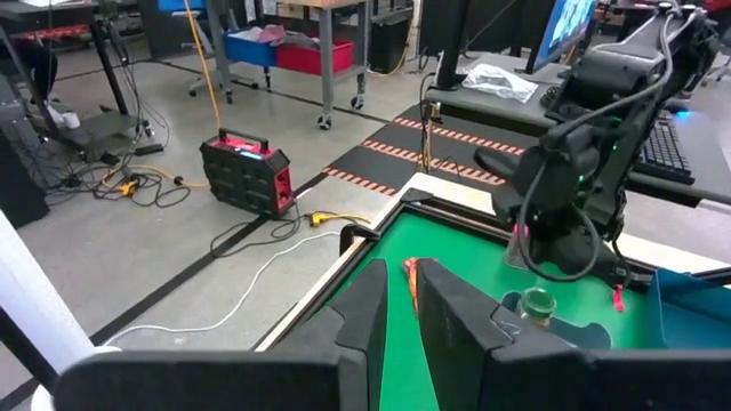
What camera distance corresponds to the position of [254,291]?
1741mm

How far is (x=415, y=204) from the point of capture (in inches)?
33.44

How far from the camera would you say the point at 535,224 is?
452 millimetres

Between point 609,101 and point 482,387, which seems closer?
point 482,387

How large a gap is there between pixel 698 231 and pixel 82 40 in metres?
6.622

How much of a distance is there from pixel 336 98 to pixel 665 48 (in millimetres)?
3548

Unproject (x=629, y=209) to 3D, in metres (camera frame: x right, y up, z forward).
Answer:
(1.694, -0.002, 2.378)

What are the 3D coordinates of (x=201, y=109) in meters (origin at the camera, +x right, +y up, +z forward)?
(-1.597, 0.957, 3.514)

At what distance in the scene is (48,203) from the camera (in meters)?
2.274

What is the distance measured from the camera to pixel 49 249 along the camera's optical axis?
1.945m

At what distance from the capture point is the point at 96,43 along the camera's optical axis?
2683mm

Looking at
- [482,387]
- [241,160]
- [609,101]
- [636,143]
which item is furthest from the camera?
[241,160]

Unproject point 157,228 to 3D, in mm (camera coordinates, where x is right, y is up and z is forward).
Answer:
(-1211, -113, 2101)

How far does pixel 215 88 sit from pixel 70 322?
325.9 centimetres

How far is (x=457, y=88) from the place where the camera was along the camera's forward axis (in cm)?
111.5

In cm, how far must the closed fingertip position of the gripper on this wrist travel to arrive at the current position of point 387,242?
65.5

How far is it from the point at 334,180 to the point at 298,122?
1.055 m

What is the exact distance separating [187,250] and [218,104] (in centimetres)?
216.5

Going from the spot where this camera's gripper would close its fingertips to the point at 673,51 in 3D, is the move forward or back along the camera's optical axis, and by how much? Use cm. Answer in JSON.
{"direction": "forward", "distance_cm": 31.9}

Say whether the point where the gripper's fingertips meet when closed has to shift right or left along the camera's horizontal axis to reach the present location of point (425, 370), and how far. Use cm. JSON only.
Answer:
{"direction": "right", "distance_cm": 7.3}

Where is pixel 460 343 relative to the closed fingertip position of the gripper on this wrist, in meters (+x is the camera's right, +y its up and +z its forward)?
(0.007, -0.006, -0.040)

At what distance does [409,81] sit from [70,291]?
3750mm

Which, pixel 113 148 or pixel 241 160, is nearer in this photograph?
pixel 241 160

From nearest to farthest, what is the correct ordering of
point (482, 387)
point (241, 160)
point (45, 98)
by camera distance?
point (482, 387), point (241, 160), point (45, 98)

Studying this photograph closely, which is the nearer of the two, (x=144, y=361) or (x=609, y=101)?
(x=144, y=361)

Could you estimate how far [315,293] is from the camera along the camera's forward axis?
24.91 inches

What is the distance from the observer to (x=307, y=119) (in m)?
3.388
